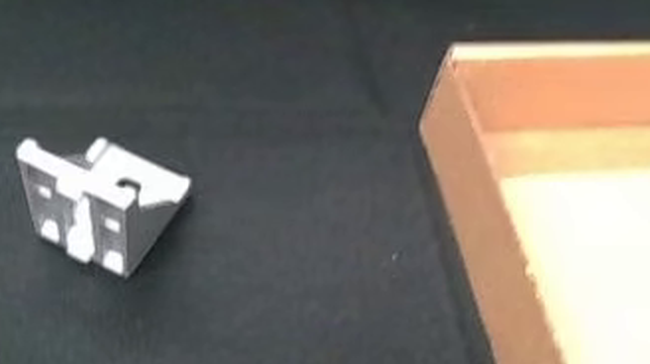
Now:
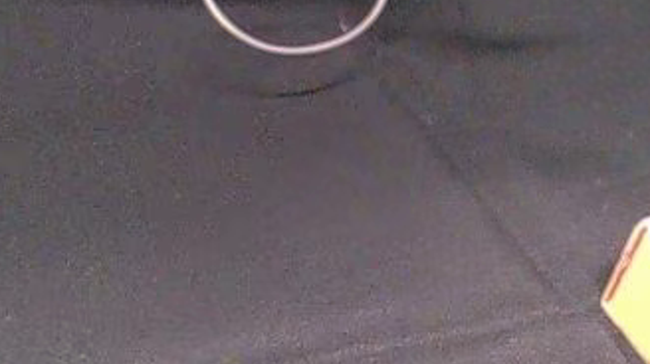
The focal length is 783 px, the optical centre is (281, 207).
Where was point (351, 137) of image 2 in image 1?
out of view
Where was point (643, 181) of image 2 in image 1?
[513, 35]
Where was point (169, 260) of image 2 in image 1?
[50, 12]
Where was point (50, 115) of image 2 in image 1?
out of view
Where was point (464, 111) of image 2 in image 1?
out of view
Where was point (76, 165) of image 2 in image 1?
out of view
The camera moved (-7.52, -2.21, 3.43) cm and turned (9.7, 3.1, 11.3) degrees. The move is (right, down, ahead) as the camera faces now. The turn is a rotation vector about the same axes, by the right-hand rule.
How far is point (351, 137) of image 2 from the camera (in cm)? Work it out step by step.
Match in image 1: out of view, so can't triangulate
Depth by eye ≈ 31.9 cm
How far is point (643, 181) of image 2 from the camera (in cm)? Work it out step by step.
Match in image 1: (513, 35)
Lens distortion: small
Without the rotation = (513, 35) rotated by (-9.7, -3.1, -11.3) degrees = (439, 135)
Parallax in x = 439 − 643 = -204 px
Pixels from centre = 439 − 281 = 158 px
Depth = (focal length × move right − pixels from centre × move ahead) / parallax = (783 × (-7.52) − 158 × 3.43) / (-204) = (-5888.16 − 541.94) / (-204) = -6430.1 / (-204) = 31.5 cm
